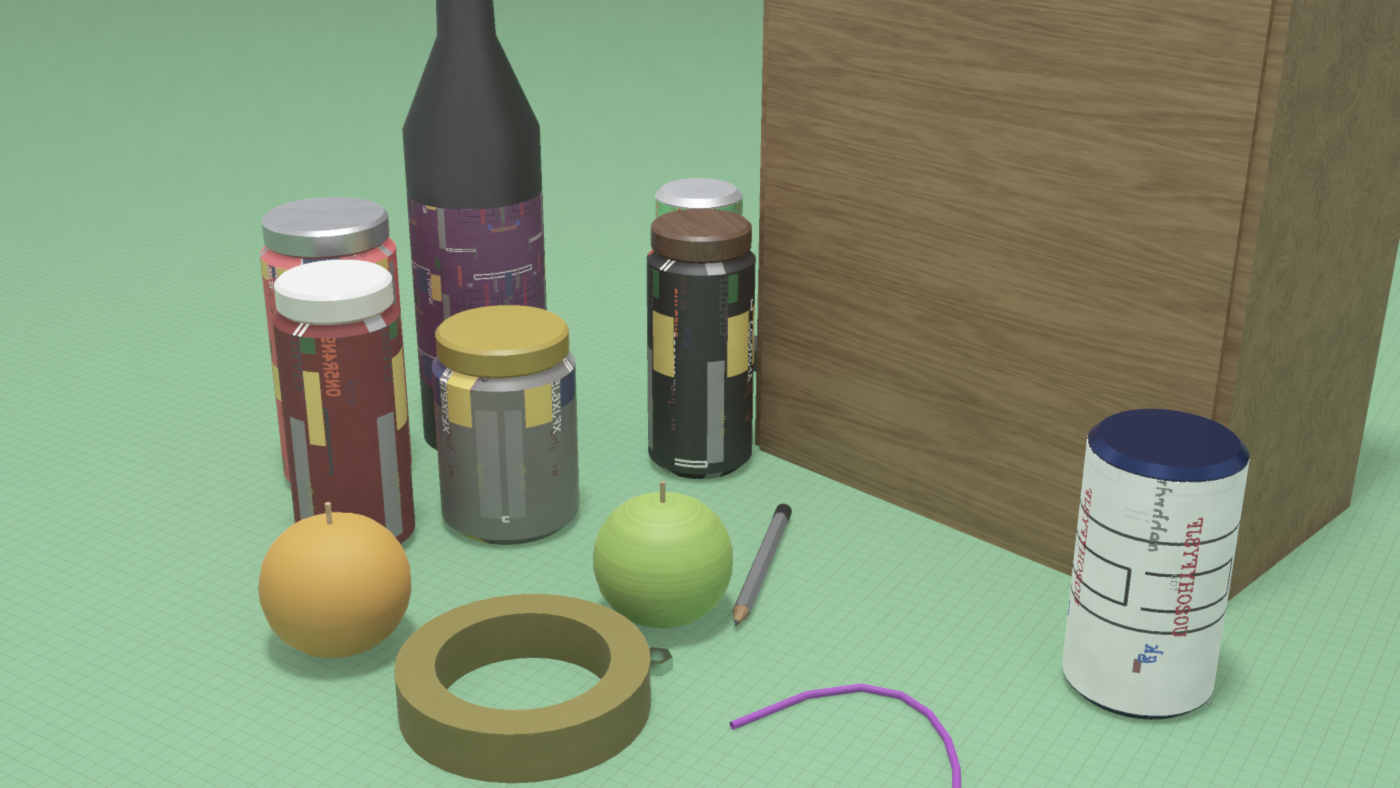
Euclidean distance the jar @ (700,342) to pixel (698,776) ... 280 millimeters
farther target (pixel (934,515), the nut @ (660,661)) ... pixel (934,515)
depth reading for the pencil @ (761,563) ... 805 millimeters
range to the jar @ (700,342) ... 870 millimeters
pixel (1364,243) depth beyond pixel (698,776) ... 127 millimeters
